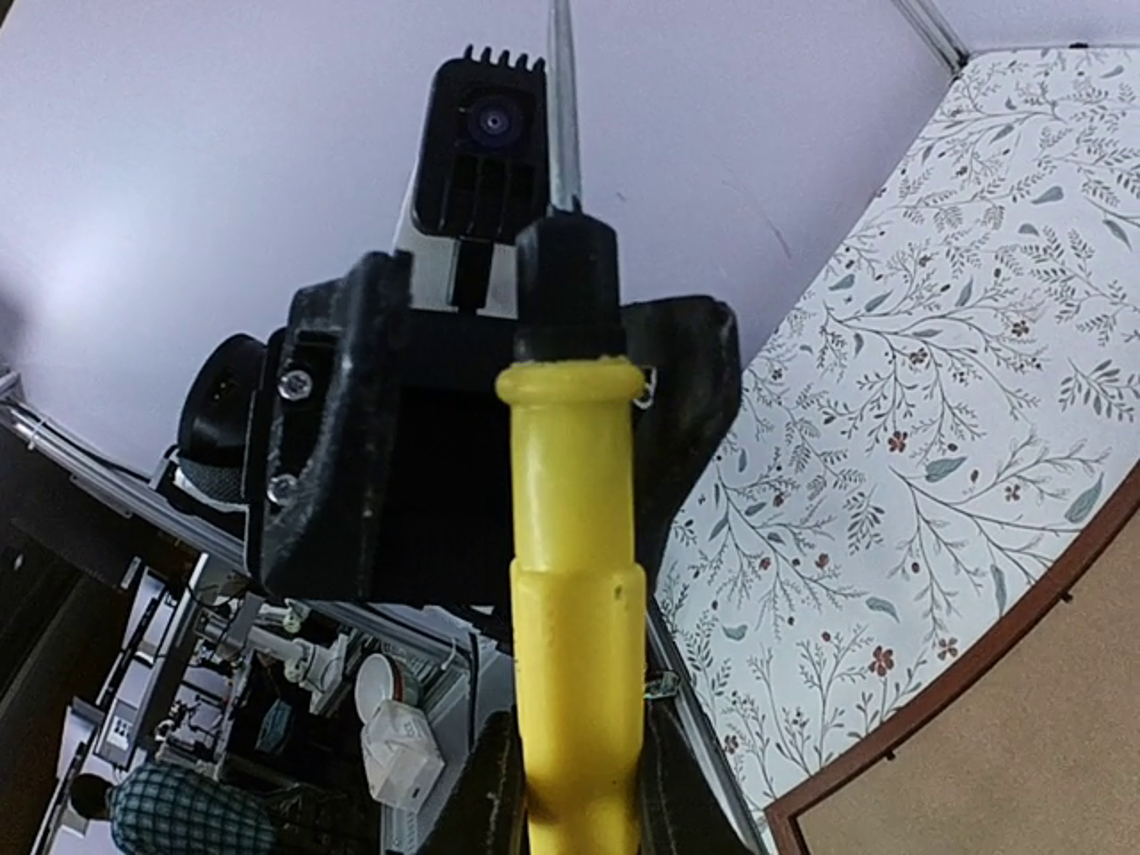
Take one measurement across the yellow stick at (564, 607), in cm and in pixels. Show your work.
Physical size ≈ 1.7 cm
Edges: (513, 608), (645, 606)
Apparent size = √((645 - 513)² + (608 - 606)²) = 132 px
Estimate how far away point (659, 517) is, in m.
0.10
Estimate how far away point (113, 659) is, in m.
3.34
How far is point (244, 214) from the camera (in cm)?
52.7
